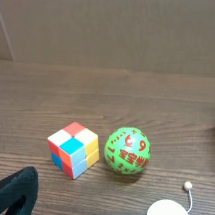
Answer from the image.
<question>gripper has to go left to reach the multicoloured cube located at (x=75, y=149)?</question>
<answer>yes</answer>
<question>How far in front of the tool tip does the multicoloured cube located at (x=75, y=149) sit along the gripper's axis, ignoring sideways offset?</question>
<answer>13.1 cm</answer>
